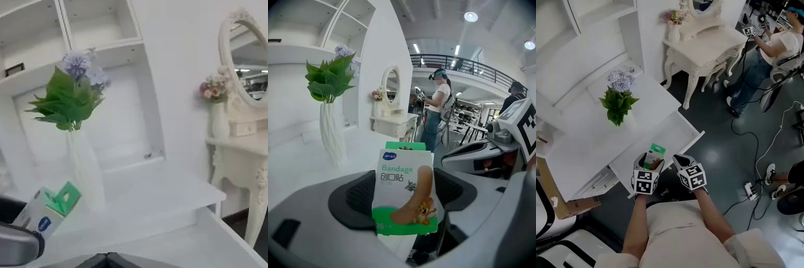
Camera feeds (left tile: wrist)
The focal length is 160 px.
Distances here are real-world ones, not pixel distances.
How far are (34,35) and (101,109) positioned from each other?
22.69 inches

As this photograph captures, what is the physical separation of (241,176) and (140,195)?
24.93 inches

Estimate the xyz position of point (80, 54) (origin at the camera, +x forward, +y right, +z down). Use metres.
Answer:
(0.348, -0.115, -0.186)

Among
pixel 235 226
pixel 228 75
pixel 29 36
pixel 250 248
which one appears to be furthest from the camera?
pixel 235 226

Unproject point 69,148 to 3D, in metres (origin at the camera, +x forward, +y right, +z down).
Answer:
(0.353, -0.151, 0.030)

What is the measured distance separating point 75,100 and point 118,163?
1.593 feet

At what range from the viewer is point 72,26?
80.6 centimetres

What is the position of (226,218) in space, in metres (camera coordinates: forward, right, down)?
(1.081, 0.759, 0.621)

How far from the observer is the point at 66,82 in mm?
305

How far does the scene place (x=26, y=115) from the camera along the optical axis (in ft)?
2.575

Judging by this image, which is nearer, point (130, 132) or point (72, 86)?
point (72, 86)

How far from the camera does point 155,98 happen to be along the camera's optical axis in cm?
68.8

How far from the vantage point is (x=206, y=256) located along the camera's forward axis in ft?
0.982

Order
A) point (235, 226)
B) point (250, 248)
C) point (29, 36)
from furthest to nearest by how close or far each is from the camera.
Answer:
point (235, 226)
point (29, 36)
point (250, 248)

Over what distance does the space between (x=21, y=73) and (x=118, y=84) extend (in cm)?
48.2

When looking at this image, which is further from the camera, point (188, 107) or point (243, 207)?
point (243, 207)

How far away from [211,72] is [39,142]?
1.112 m

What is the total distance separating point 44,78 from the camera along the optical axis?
703 mm

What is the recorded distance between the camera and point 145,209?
0.355 m

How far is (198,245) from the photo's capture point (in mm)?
343

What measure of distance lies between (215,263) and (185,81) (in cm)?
91.1

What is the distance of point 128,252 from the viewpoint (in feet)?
1.145

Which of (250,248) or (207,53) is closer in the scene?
(250,248)
